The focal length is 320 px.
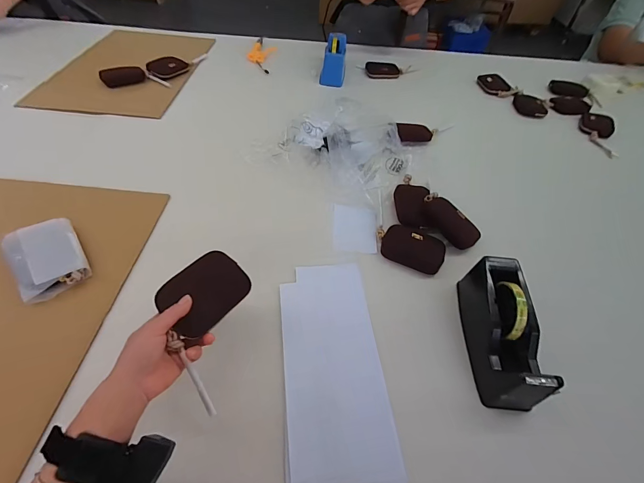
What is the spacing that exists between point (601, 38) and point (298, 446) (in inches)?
66.51

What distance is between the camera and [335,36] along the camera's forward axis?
3.259ft

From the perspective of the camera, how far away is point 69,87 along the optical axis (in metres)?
0.850

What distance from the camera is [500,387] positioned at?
16.43 inches

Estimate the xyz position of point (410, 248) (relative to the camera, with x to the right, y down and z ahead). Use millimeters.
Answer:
(164, 13, 590)

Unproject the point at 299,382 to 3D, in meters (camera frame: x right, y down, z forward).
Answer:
(-0.032, 0.196, 0.444)

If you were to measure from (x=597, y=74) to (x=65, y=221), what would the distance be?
1.443 meters

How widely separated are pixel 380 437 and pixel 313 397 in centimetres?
9.8

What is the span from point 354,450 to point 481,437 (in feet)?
0.855

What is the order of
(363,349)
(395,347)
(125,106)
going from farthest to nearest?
(125,106)
(395,347)
(363,349)

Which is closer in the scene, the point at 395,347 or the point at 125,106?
the point at 395,347

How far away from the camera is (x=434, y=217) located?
63.4 centimetres

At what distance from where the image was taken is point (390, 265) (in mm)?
597

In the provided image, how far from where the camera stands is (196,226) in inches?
28.23

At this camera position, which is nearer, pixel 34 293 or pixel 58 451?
pixel 58 451

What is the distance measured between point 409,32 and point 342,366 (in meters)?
1.156

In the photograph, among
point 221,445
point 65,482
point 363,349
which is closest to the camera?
point 65,482

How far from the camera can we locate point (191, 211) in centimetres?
71.3

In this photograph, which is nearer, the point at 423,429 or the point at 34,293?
the point at 34,293

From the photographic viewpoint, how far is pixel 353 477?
1.246 feet

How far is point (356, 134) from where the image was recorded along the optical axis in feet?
2.540

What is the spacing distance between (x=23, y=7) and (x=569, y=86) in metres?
1.765

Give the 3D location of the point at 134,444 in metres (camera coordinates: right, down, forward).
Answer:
(-0.185, 0.201, 0.316)
